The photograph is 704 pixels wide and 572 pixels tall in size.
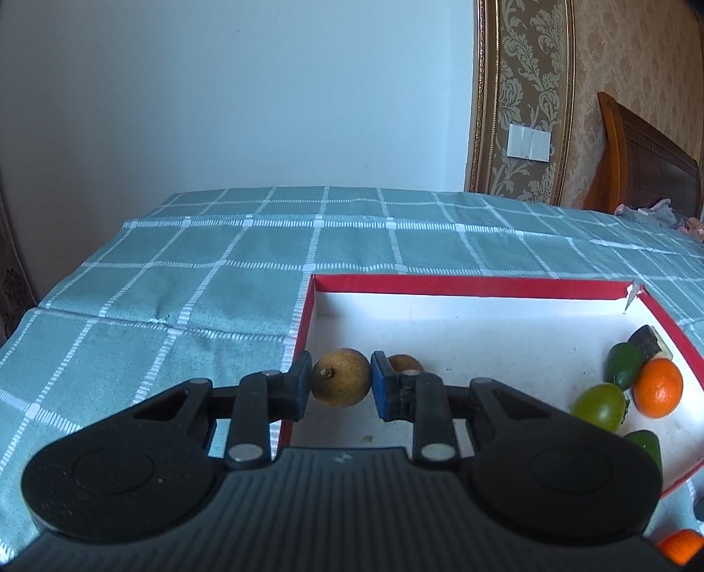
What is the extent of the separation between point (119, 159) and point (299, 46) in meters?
0.48

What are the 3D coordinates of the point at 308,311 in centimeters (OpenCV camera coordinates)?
(-2.1, 2.1, 20.5)

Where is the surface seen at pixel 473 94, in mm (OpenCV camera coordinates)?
(307, -428, 638)

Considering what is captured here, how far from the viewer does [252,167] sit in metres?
0.69

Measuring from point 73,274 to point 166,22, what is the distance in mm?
580

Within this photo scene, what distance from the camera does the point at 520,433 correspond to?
6.0cm

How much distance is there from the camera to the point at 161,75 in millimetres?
531

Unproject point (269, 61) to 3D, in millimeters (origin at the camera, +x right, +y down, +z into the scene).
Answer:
(-157, -462, 581)

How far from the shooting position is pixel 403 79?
66.2 cm

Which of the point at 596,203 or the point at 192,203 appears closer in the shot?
the point at 192,203

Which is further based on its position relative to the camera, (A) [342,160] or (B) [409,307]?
(A) [342,160]

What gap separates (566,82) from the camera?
0.67m

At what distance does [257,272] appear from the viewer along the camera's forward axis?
0.992 feet

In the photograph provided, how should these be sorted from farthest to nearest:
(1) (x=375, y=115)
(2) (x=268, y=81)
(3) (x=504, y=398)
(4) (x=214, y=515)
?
(1) (x=375, y=115) > (2) (x=268, y=81) > (3) (x=504, y=398) > (4) (x=214, y=515)

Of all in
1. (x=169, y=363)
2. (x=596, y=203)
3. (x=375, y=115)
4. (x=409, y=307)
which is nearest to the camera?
(x=169, y=363)

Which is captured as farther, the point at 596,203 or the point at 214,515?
the point at 596,203

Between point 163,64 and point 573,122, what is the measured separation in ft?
3.89

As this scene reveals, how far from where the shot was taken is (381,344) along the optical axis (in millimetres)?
215

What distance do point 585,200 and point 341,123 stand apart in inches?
37.43

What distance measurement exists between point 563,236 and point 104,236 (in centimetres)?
95.9

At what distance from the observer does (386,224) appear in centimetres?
40.7

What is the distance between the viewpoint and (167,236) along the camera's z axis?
14.82 inches

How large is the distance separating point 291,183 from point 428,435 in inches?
28.64
